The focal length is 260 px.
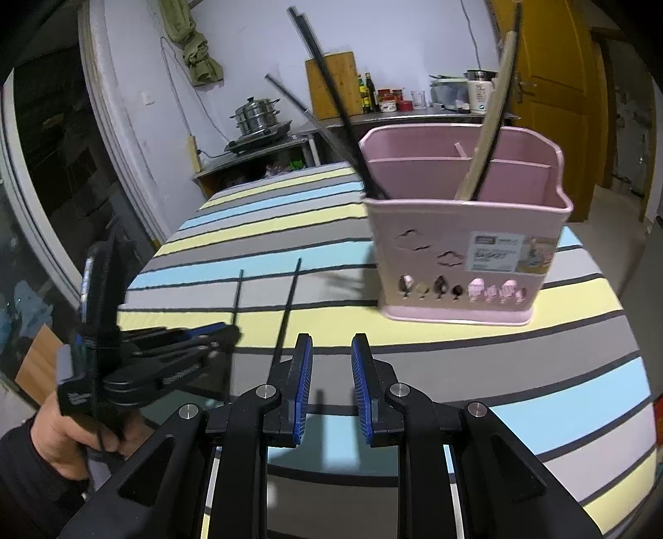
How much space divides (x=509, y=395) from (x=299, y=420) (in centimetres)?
15.5

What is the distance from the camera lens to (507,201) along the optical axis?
0.15 metres

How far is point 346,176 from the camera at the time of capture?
19.65 inches

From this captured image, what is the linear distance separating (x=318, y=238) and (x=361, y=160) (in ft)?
0.66

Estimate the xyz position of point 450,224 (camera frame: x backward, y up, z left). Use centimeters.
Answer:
(-13.8, 3.2, -7.2)

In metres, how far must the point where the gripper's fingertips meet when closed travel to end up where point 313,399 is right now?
0.07

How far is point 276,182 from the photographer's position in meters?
0.59

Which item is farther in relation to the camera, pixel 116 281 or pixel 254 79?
pixel 254 79

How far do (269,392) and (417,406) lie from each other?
1.87 inches

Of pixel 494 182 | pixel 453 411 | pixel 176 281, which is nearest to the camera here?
pixel 453 411

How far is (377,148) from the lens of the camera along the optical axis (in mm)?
188

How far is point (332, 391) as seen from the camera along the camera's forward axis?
176mm

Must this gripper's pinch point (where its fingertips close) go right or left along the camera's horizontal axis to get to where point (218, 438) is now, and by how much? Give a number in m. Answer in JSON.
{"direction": "left", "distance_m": 0.036}

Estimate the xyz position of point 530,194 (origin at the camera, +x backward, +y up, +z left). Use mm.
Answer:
(-138, 62, -149)

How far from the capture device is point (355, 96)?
1.21m

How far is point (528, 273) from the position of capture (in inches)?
5.50

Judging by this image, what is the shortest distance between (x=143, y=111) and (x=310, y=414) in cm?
149.9

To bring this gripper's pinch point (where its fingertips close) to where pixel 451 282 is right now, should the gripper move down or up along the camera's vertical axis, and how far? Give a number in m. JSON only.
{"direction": "up", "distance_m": 0.033}

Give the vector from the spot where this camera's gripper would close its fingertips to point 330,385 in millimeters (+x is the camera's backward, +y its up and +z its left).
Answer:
(-51, -44, 1)

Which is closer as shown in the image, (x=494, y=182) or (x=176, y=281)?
(x=494, y=182)

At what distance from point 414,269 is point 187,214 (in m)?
1.43

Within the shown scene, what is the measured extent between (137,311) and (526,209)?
1.583 ft

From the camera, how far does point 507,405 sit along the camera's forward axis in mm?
128

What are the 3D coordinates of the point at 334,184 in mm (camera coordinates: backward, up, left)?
(-479, 184, -11)

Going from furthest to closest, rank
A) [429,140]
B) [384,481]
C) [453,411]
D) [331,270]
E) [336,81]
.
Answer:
[336,81], [331,270], [429,140], [384,481], [453,411]

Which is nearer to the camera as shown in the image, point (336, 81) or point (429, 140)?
point (429, 140)

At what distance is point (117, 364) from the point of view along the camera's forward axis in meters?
0.11
